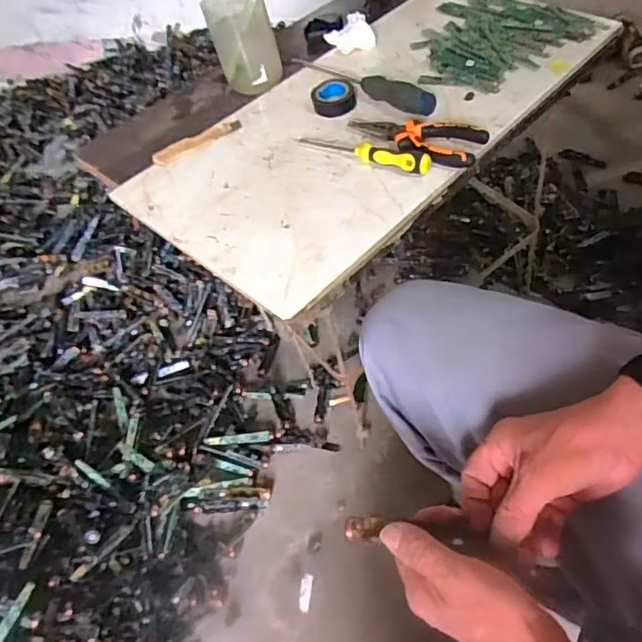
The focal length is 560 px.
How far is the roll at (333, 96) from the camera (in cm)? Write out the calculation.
Edges: (311, 98), (356, 98)
True size ≈ 5.7 cm
Size in the image = 356 − 311 = 45 px
Distance = focal length × true size ÷ size in the image = 560 × 5.7 ÷ 45 = 70.9 cm
